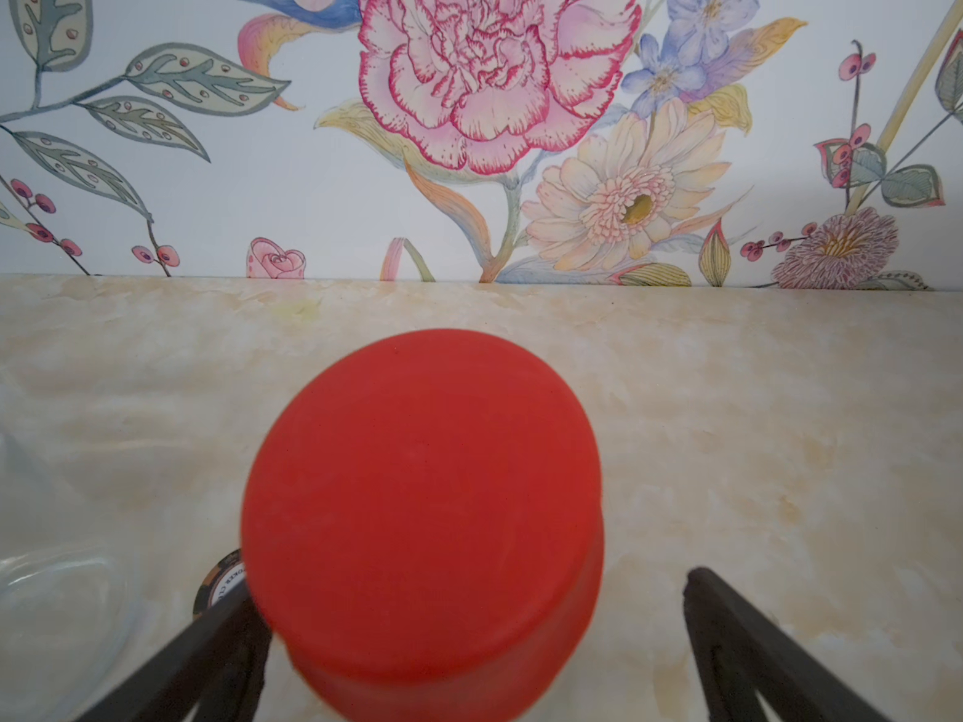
Relative to the red cap seen at x=424, y=519, does the empty-looking jar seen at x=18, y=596 belong to the foreground or the background of the shot? Answer: the background
If someone at the camera is told to take the rightmost of the two, which do they pick, the red cap seen at x=424, y=519 or the empty-looking jar? Answer: the red cap
If this were one lens of a stereo pair, which would show the smaller disparity between left and right images: the red cap seen at x=424, y=519 or the empty-looking jar? Answer: the empty-looking jar
If I put my fingers on the right side of the empty-looking jar, from the camera's view, are they between the empty-looking jar and the red cap seen at x=424, y=519? Answer: yes
